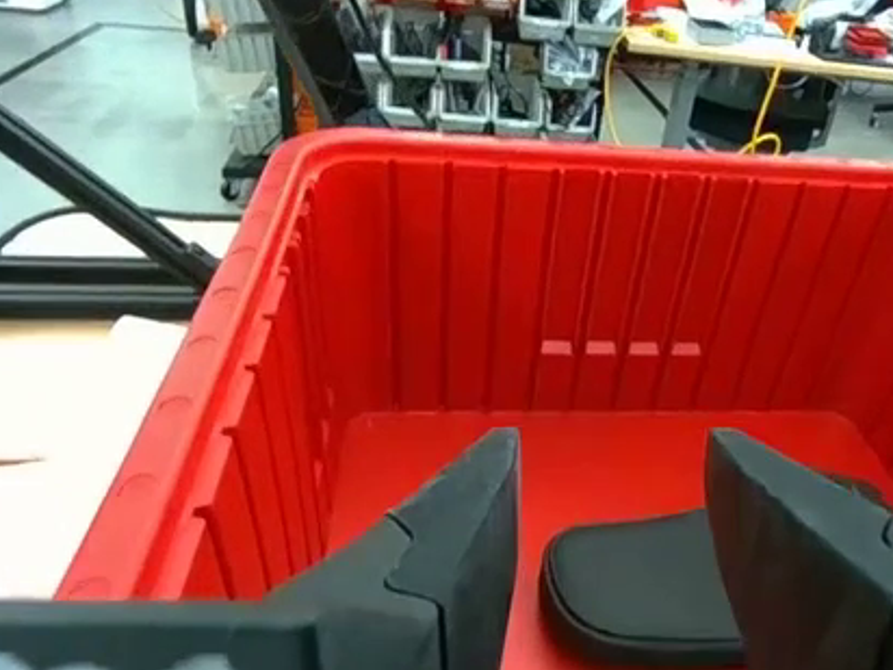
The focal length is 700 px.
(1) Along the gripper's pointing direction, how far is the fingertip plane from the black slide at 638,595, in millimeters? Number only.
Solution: 194
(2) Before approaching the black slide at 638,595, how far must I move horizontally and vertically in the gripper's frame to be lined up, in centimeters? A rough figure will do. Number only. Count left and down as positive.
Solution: -4, 20
